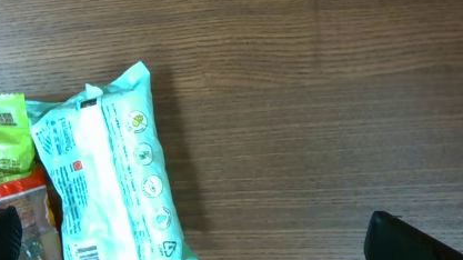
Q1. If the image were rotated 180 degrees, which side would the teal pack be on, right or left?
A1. right

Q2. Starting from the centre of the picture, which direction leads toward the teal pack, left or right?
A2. left

